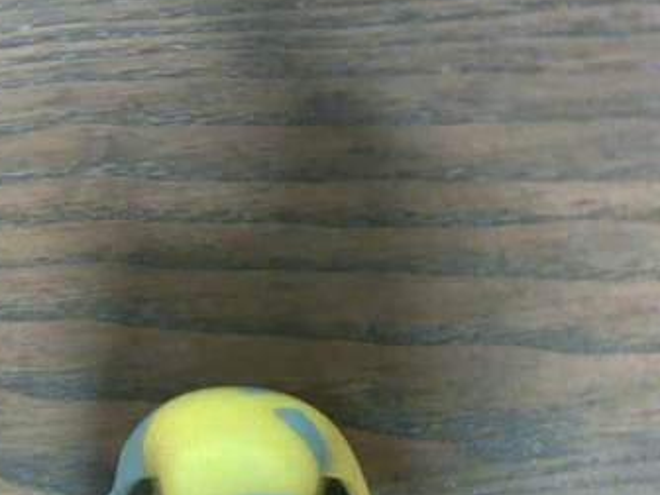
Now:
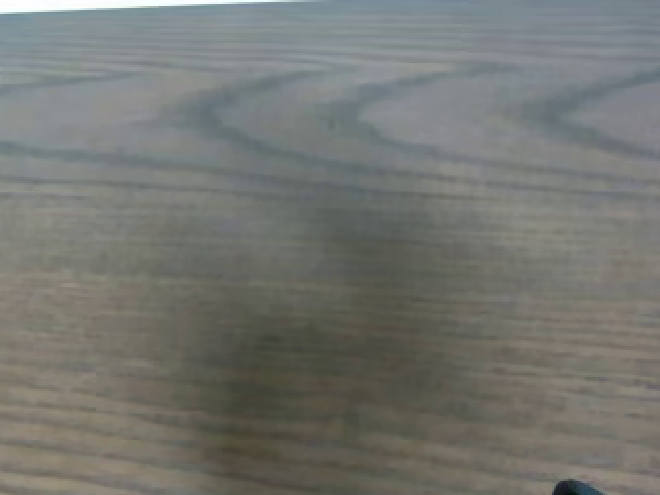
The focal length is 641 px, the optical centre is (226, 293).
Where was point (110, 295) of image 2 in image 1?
out of view
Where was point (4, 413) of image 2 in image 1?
out of view
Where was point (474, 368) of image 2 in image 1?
[355, 22]
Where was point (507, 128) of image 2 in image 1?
out of view
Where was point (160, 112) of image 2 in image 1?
out of view
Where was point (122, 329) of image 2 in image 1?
out of view
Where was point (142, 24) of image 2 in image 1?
out of view
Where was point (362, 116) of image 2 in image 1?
out of view
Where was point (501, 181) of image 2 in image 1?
out of view
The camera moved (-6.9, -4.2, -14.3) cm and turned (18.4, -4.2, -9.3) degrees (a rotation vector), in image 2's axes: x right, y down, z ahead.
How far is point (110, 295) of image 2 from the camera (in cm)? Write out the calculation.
Same point in image 1: out of view, so can't triangulate
Estimated depth: about 33.8 cm
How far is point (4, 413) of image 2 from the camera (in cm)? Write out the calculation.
Same point in image 1: out of view, so can't triangulate
Estimated depth: about 31.3 cm
